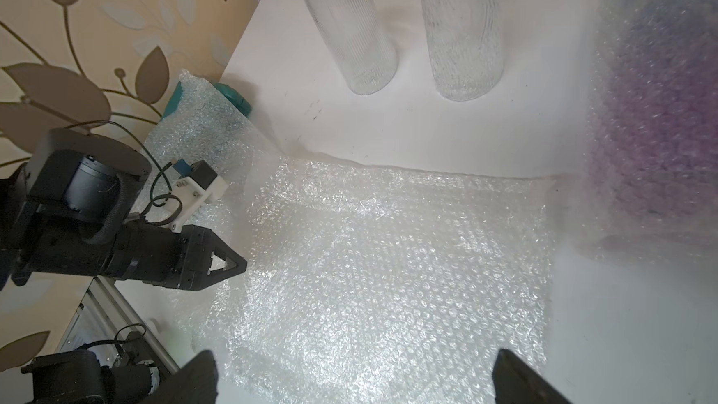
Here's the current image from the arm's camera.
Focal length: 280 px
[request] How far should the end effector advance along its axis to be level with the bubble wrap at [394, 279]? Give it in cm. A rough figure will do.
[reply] Approximately 19cm.
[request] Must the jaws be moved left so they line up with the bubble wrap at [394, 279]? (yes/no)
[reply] No
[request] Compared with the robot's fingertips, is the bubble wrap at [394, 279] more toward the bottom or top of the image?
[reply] Top.
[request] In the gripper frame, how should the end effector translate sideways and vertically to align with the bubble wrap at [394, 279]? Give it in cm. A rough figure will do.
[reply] 5cm to the right, 12cm down.
